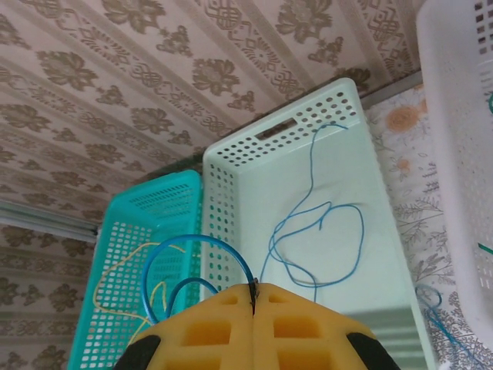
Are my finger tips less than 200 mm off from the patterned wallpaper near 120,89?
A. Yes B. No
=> B. No
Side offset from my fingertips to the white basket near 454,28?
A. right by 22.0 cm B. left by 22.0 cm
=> A. right by 22.0 cm
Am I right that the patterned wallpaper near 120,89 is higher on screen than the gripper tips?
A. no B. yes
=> B. yes
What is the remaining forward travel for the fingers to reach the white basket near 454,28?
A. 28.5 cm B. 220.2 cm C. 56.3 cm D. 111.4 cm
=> A. 28.5 cm
